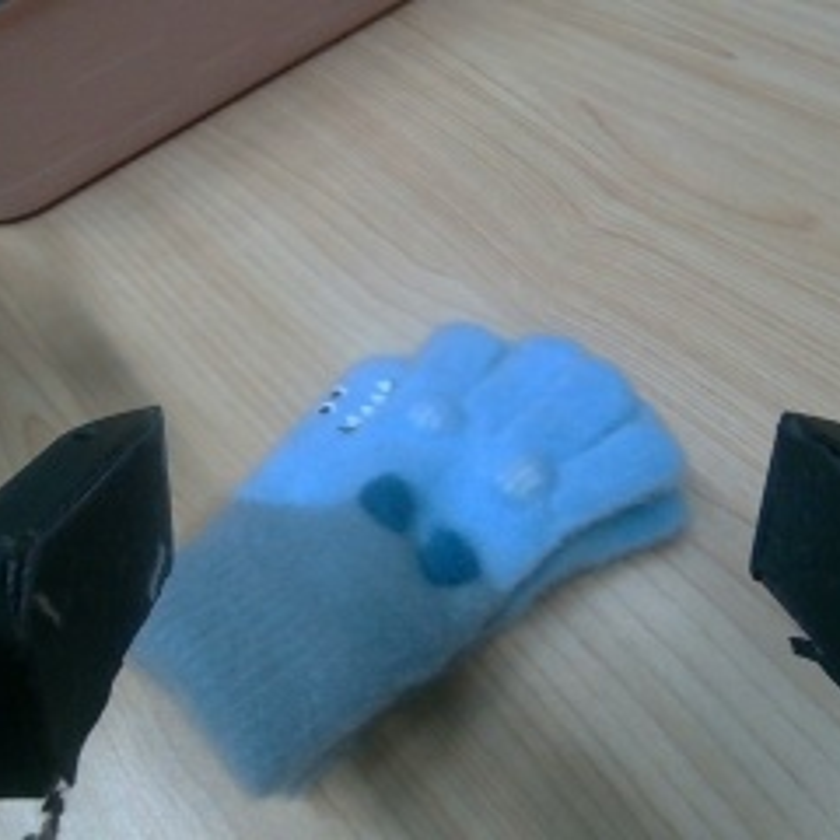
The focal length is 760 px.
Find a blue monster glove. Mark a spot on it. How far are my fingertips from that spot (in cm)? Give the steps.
Where the fingertips would meet: pixel (447, 463), depth ≈ 11.2 cm
Blue monster glove: pixel (474, 477), depth ≈ 18.1 cm
Forward = object depth - fingertip depth = 18.1 - 11.2 = 6.9 cm
Right of the fingertips ≈ 1.2 cm
Down from the fingertips ≈ 0.7 cm
Total distance = √(forward² + right² + down²) = √(6.9² + 1.2² + 0.7²) = 7.0 cm
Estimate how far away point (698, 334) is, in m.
0.219
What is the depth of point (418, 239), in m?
0.257
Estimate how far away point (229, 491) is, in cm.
21.2
